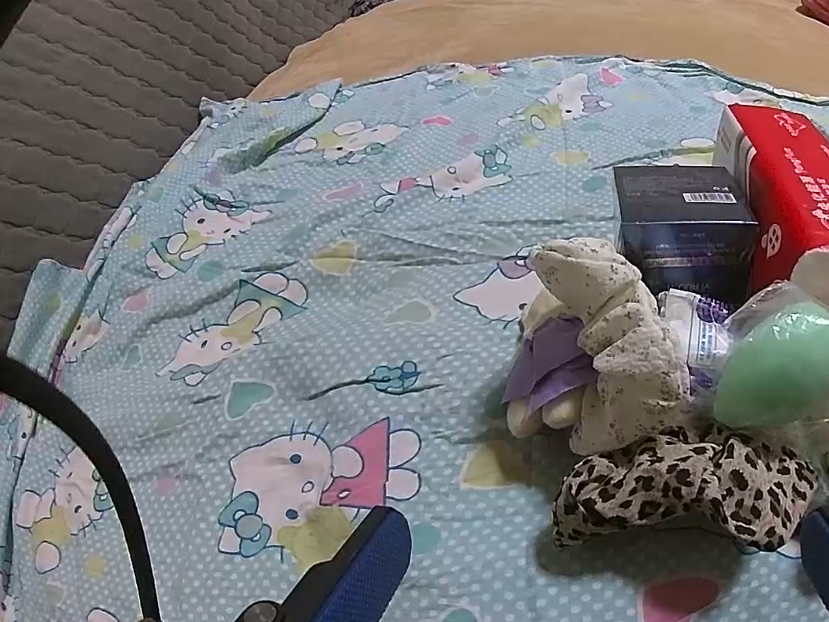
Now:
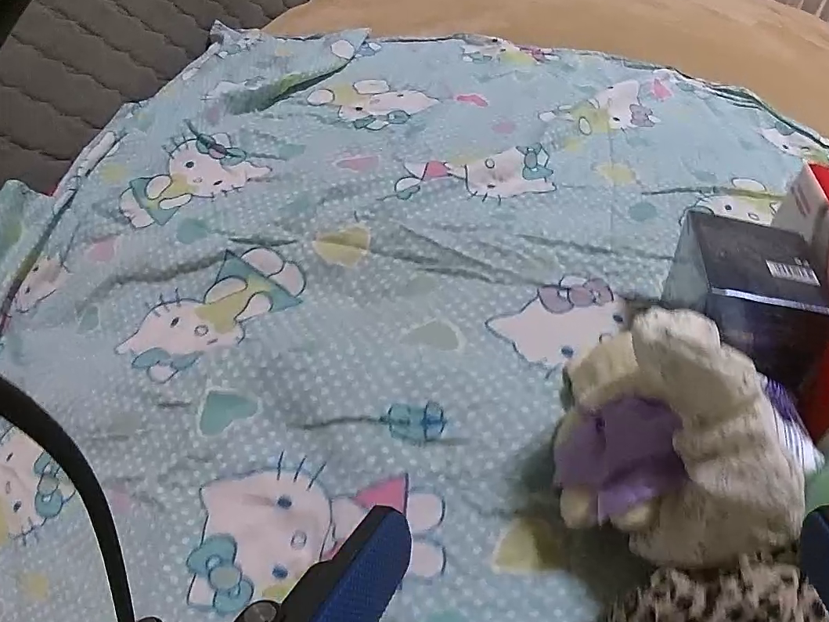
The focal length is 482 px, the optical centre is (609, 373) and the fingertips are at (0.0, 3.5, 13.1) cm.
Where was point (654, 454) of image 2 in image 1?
[572, 358]
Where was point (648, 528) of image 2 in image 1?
[576, 422]
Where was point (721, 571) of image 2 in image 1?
[636, 450]
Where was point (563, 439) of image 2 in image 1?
[512, 369]
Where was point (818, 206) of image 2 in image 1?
[736, 137]
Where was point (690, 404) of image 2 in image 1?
[578, 303]
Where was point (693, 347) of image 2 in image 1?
[561, 251]
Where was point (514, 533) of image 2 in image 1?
[479, 455]
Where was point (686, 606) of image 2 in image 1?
[604, 482]
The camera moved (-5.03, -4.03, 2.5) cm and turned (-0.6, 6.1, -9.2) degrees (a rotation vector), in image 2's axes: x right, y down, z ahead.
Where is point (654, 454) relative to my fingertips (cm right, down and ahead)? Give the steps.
Same point in image 1: (572, 358)
Lens distortion: small
Corrected for the turn = (572, 358) rotated by (0.6, -6.1, 9.2) degrees = (523, 343)
Shift in x = 523 − 654 = -131 px
Pixels from centre = 523 − 609 = -86 px
Depth = (focal length × move right − pixels from centre × move ahead) / shift = (482 × (-5.03) − (-86) × 2.5) / (-131) = (-2424.46 − (-215)) / (-131) = -2209.46 / (-131) = 16.9 cm
Right of the camera = (x − centre x) × depth / focal length = (654 − 609) × 16.9 / 482 = 1.6 cm
Down from the camera = (y − centre y) × depth / focal length = (454 − 373) × 16.9 / 482 = 2.8 cm
Offset = (right, down, depth) − fingertips = (1.6, 2.8, 16.9) − (0.0, 3.5, 13.1) = (1.6, -0.7, 3.8) cm
Between the fingers? no
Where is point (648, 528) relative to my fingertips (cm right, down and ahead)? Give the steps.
Same point in image 1: (576, 422)
Lens distortion: small
Corrected for the turn = (576, 422) rotated by (0.6, -6.1, 9.2) degrees = (517, 407)
Shift in x = 517 − 648 = -131 px
Pixels from centre = 517 − 609 = -92 px
Depth = (focal length × move right − pixels from centre × move ahead) / shift = (482 × (-5.03) − (-92) × 2.5) / (-131) = (-2424.46 − (-230)) / (-131) = -2194.46 / (-131) = 16.8 cm
Right of the camera ≈ 1.4 cm
Down from the camera ≈ 5.6 cm
Offset = (right, down, depth) − fingertips = (1.4, 5.6, 16.8) − (0.0, 3.5, 13.1) = (1.4, 2.1, 3.7) cm
Between the fingers? no
